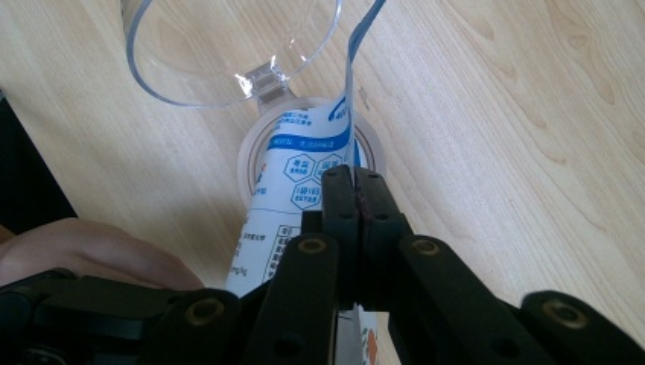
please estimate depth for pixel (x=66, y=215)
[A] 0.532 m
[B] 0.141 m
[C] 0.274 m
C
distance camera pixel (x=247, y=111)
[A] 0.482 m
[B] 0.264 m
B
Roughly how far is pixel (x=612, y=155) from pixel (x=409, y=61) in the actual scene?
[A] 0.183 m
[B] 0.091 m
A
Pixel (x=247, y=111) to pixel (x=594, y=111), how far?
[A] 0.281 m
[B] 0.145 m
A
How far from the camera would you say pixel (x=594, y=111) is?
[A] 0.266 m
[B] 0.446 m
A
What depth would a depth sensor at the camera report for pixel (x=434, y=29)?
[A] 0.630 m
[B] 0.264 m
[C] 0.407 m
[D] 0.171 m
B
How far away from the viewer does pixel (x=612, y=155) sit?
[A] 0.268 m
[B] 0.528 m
A
